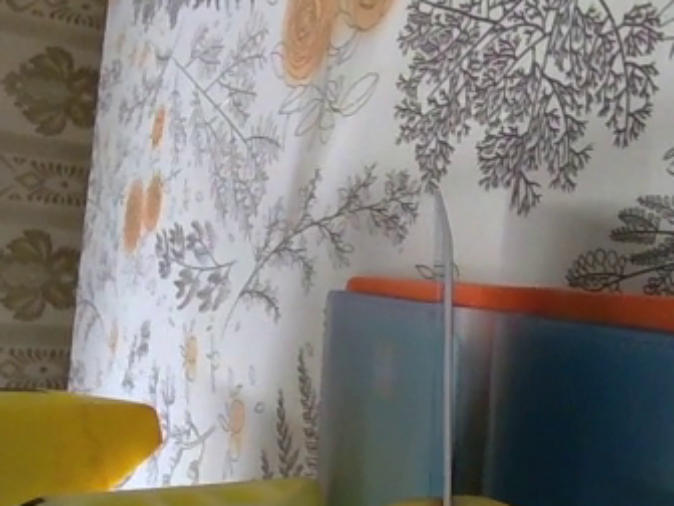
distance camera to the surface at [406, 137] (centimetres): 18.4
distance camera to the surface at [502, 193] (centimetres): 14.9
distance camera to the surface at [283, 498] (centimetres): 16.2
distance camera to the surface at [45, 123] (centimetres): 62.6
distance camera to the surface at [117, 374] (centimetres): 42.7
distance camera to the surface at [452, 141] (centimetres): 16.6
